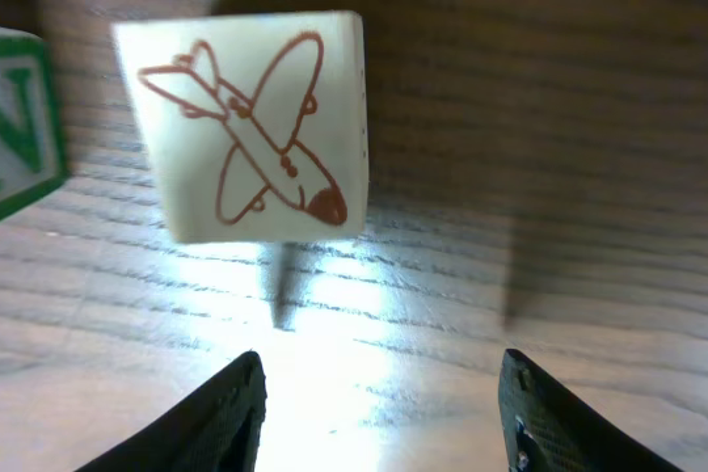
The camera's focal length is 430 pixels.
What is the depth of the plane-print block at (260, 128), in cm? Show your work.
Physical size ~ 3.0 cm
Endpoints: (140, 133), (364, 124)
Size in the image = sqrt((364 - 140)**2 + (133 - 124)**2) = 224 px
Distance from the camera = focal length * physical size / size in the image = 430 * 3.0 / 224 = 5.8 cm
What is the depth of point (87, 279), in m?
0.10
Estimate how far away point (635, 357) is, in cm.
11.1
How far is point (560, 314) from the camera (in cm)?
10.5
